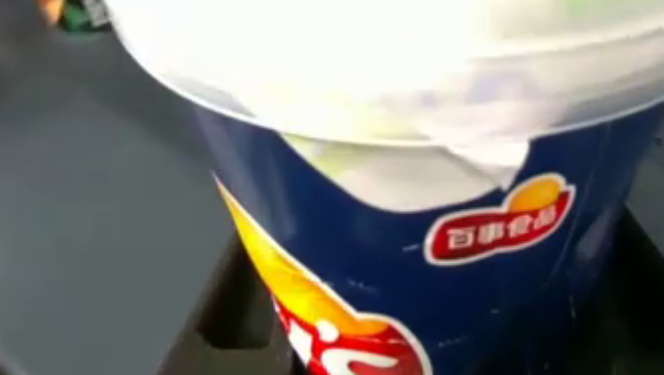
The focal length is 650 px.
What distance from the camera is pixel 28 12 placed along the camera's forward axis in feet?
1.58

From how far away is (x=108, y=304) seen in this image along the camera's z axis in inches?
12.31

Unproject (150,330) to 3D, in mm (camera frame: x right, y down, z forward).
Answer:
(-80, 64, 302)

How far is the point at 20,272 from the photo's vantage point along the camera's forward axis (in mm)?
328

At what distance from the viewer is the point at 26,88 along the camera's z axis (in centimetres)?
42.3

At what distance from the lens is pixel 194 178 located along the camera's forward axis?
362 mm

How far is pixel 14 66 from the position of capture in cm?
44.0

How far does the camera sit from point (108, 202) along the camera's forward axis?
1.164 ft

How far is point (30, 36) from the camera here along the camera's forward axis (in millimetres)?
460

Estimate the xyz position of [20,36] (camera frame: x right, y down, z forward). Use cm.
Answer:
(-20.9, -10.2, 46.1)

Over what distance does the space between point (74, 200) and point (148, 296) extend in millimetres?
79

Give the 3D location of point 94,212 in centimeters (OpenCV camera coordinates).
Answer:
(-12.1, 1.3, 35.1)

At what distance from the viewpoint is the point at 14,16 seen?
479mm
